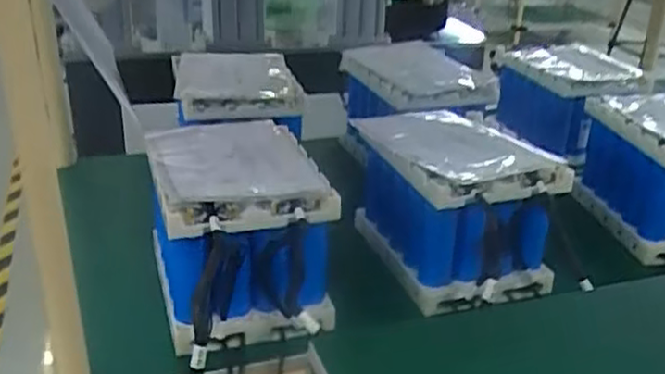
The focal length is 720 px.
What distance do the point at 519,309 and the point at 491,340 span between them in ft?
0.132

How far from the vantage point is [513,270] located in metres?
0.848

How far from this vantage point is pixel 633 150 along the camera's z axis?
3.111 ft

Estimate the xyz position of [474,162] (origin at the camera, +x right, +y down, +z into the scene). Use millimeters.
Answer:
(168, -29, 844)

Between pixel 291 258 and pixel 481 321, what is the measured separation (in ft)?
0.682

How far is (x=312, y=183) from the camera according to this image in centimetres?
78.6

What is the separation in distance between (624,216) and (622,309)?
0.395 metres

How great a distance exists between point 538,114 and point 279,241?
24.63 inches

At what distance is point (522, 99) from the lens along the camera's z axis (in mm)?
1227

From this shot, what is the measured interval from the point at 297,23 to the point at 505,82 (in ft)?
2.698

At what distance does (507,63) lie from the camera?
1236mm

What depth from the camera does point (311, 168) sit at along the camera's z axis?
2.656 feet

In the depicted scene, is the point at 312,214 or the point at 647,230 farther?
the point at 647,230

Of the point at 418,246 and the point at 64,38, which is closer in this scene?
the point at 418,246

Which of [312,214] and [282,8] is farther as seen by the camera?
[282,8]

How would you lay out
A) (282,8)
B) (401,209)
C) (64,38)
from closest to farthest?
(401,209)
(64,38)
(282,8)

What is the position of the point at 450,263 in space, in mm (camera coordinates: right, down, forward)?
(144, 93, 873)

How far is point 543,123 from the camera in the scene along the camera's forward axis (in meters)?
1.176

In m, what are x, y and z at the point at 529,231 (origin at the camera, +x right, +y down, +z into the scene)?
(0.226, 0.051, 0.815)

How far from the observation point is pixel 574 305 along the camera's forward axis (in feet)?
2.083

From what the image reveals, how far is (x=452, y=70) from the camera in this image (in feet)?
3.824

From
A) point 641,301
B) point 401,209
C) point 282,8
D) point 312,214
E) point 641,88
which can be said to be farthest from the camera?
point 282,8

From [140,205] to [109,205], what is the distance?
8.2 cm
